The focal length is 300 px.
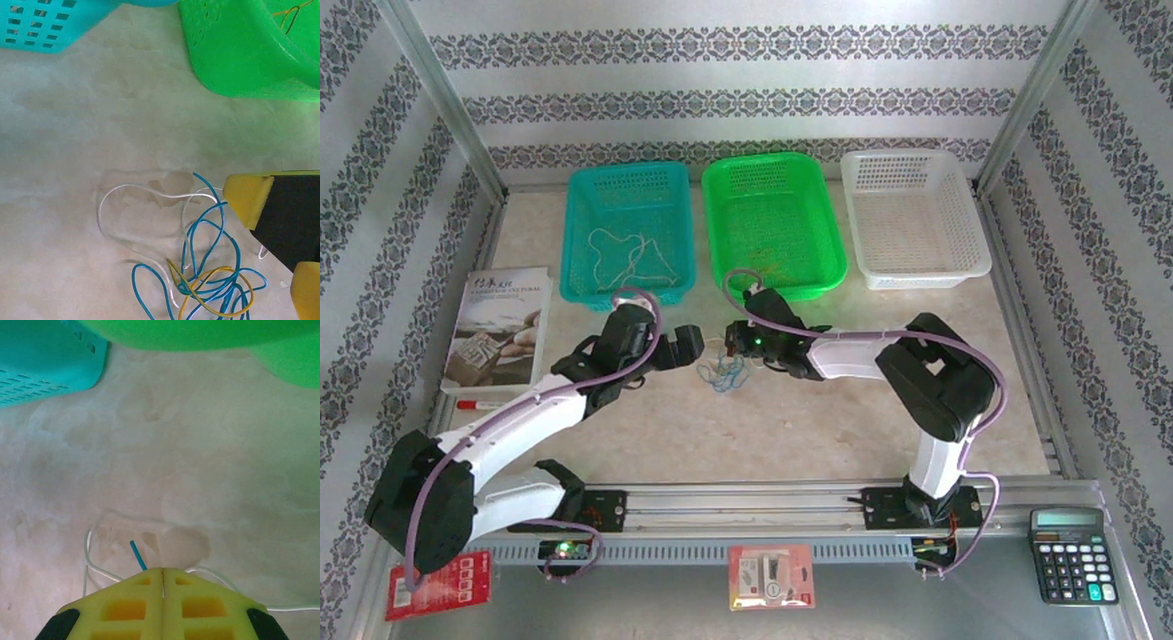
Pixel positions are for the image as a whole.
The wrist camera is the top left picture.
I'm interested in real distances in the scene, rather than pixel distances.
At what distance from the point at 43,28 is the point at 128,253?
14.3cm

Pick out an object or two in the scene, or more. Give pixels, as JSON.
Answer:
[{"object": "cables", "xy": [206, 293]}, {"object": "yellow cord", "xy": [293, 12]}]

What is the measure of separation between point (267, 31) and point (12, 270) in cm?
19.0

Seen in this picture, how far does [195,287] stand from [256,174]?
0.092m

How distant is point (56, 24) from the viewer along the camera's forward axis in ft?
0.502

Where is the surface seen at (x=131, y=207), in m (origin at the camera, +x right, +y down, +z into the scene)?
(-0.020, 0.033, 0.203)

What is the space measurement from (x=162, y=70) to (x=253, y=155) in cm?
11.1

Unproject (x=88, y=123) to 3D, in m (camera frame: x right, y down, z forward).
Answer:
(-0.049, -0.025, 0.203)

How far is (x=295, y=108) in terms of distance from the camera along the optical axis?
322 mm

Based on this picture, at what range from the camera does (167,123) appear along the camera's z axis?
0.236 metres

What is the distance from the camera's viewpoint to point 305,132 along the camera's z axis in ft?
1.051

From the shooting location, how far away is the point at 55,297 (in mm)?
166

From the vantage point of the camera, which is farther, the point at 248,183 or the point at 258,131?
the point at 258,131

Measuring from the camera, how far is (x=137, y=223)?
20.2 cm

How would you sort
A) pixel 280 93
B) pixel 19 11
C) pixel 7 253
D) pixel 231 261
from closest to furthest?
pixel 19 11 → pixel 7 253 → pixel 231 261 → pixel 280 93

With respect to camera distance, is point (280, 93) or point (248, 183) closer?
point (248, 183)

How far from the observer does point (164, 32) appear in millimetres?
258

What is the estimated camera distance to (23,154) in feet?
0.579
